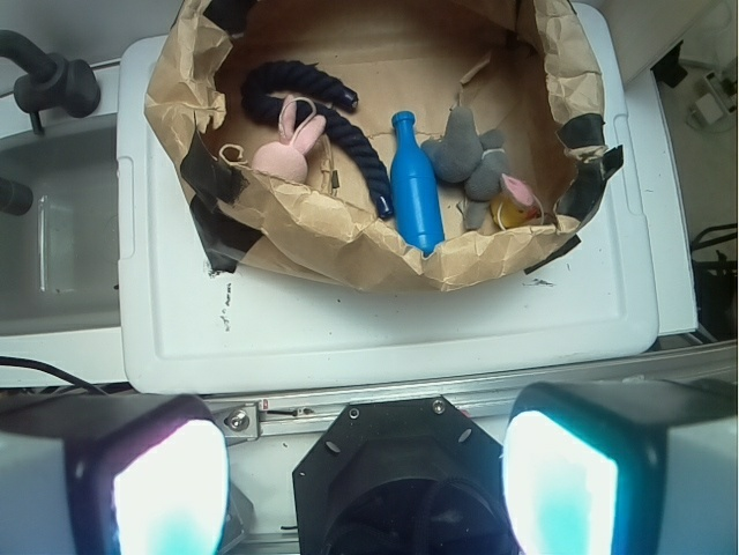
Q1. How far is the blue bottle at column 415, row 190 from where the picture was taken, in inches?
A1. 9.9 inches

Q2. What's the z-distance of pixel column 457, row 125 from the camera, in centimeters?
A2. 24.5 centimeters

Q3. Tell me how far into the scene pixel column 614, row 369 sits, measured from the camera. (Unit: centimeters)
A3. 27.1 centimeters

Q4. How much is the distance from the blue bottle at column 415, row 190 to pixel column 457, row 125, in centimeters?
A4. 5.0 centimeters

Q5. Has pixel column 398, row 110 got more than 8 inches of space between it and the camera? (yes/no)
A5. yes

